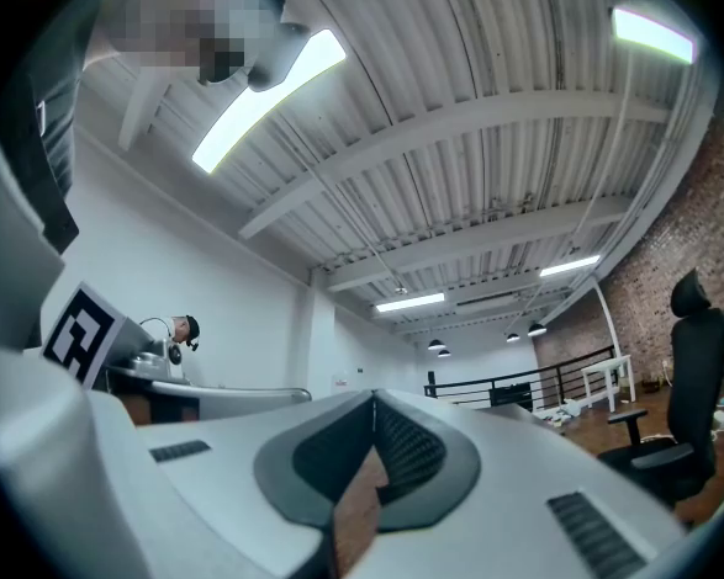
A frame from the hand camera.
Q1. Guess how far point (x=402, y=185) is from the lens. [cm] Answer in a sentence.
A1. As far as I can tell, point (x=402, y=185) is 185 cm from the camera.

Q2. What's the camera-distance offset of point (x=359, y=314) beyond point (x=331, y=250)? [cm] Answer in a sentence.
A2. Seen from the camera, point (x=359, y=314) lies further off than point (x=331, y=250) by about 148 cm.

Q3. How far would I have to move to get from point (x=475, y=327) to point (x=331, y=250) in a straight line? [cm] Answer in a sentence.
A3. The direct distance between point (x=475, y=327) and point (x=331, y=250) works out to 561 cm.

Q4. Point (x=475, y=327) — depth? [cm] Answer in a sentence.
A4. Measured from the camera, point (x=475, y=327) is 574 cm away.

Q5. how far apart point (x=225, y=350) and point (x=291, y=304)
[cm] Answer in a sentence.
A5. Point (x=291, y=304) lies at a distance from point (x=225, y=350) of about 120 cm.

